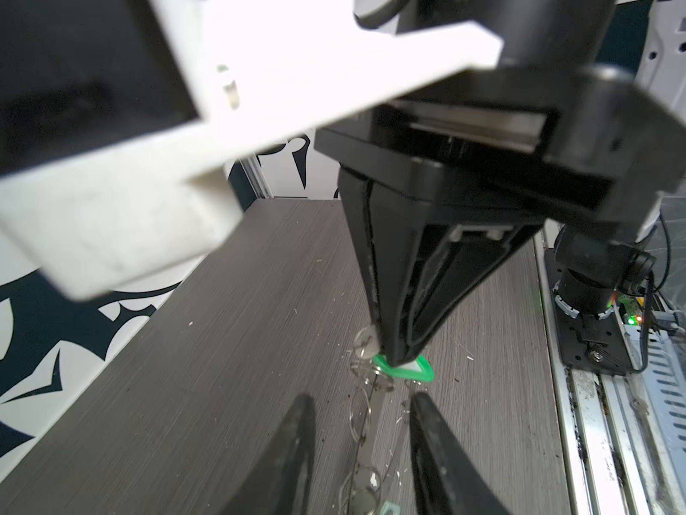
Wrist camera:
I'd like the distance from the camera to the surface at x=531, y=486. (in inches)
12 in
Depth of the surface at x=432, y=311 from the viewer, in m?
0.12 m
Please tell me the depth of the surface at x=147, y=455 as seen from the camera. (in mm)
422 mm
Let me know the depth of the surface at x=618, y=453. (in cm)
29 cm
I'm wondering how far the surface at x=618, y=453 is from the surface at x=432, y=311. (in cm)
35 cm
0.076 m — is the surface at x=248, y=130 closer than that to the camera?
yes
